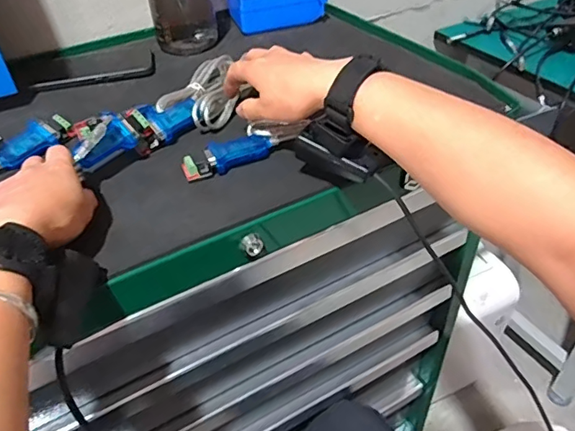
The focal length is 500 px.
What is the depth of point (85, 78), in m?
0.654
